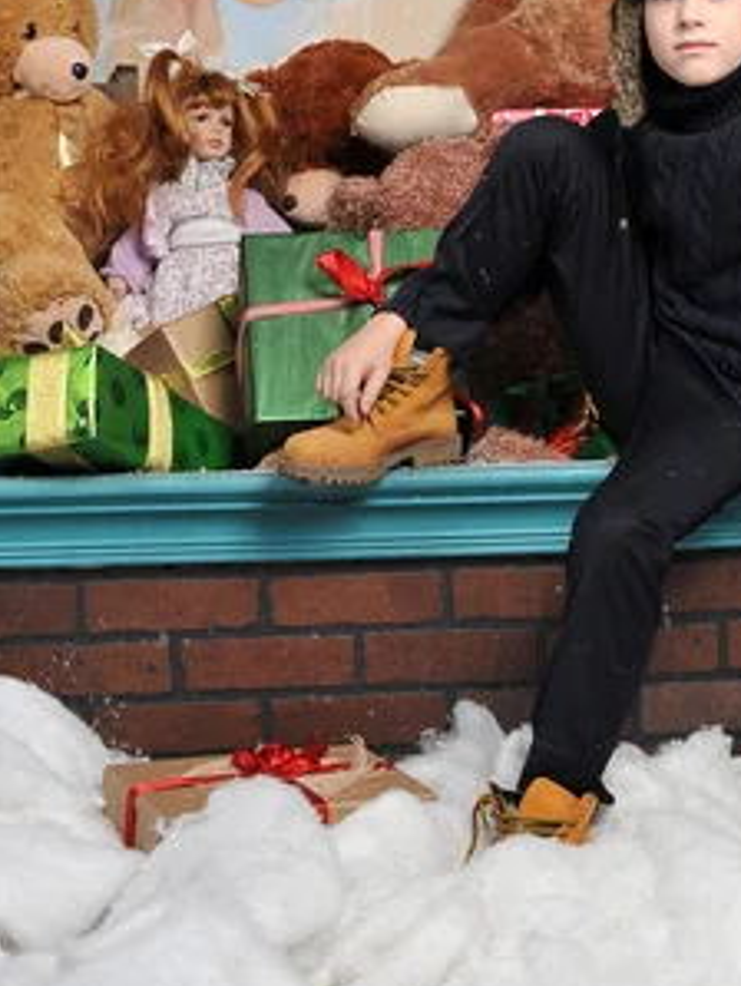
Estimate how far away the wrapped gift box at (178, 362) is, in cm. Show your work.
Opposite edges: (232, 298), (232, 429)
Actual span ≈ 22.5 cm
Span in pixels = 429 - 298 = 131 px
Focal length ≈ 2670 px
Distance = focal length · actual span / span in pixels = 2670 · 22.5 / 131 = 458.6 cm
